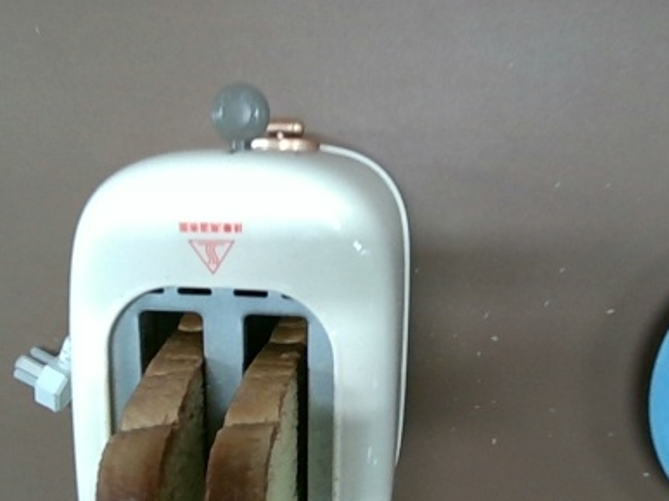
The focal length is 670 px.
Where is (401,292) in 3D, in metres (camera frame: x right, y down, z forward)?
(0.034, 0.021, 0.327)

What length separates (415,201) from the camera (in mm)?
407

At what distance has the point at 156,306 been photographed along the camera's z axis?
26.7 centimetres

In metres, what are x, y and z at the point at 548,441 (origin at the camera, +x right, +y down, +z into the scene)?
(0.138, 0.123, 0.418)

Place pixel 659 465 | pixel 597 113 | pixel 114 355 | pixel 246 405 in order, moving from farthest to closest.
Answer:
pixel 659 465, pixel 597 113, pixel 114 355, pixel 246 405

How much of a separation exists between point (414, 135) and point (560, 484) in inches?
9.58

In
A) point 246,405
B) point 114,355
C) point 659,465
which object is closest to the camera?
point 246,405

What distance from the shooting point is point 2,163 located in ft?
1.425

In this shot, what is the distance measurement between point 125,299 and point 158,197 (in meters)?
0.042

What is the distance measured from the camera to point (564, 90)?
1.267 feet

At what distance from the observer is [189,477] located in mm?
248

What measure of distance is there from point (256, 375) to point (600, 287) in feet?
0.793

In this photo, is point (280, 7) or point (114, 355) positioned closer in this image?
point (114, 355)

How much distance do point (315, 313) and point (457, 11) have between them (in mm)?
223

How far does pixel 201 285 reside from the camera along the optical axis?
10.21 inches

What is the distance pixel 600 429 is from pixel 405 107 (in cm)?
23.7

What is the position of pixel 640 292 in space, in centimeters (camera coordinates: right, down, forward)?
(18.8, 2.6, 39.7)

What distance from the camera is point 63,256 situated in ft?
1.437

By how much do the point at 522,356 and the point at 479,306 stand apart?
0.042m

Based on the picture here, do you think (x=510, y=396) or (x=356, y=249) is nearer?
(x=356, y=249)

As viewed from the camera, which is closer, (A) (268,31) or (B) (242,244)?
(B) (242,244)

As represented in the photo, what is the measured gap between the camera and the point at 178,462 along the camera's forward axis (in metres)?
0.237

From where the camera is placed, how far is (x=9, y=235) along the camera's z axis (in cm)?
44.1
